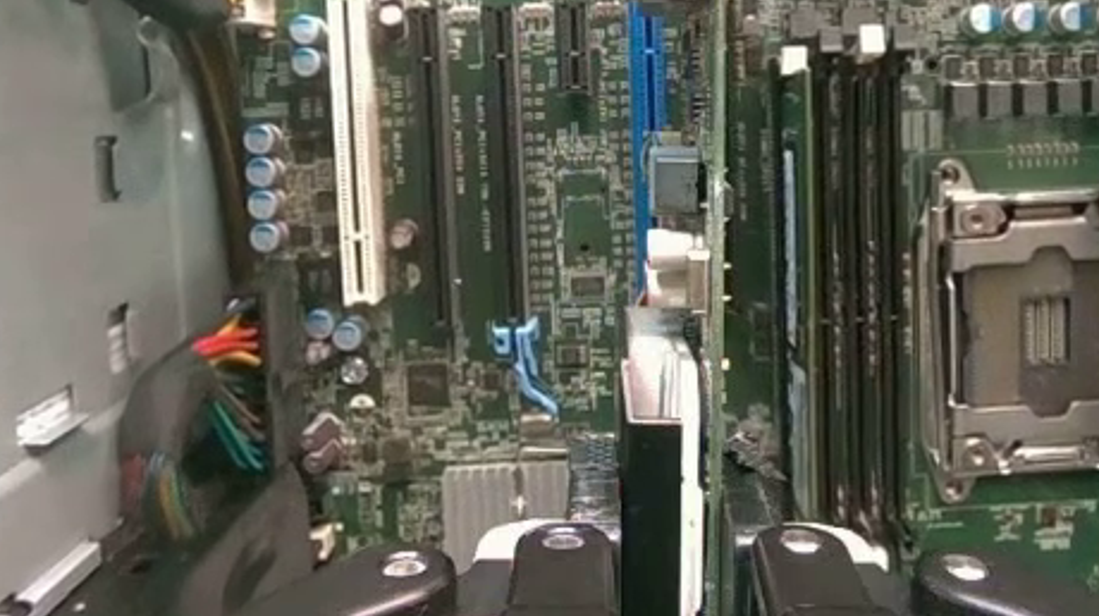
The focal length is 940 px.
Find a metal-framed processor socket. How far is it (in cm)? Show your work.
Pixel: (1045, 330)
Endpoints: (1039, 193), (1049, 472)
Size in the image = √((1049 − 1039)² + (472 − 193)²) = 279 px
Real size ≈ 8.3 cm
Depth = focal length × real size / size in the image = 940 × 8.3 / 279 = 28.0 cm
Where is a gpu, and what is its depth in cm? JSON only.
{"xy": [655, 538], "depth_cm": 12.2}
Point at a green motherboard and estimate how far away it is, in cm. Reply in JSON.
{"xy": [555, 189], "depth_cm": 27.1}
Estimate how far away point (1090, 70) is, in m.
0.273
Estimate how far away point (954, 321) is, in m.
0.272
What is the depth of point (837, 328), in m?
0.273
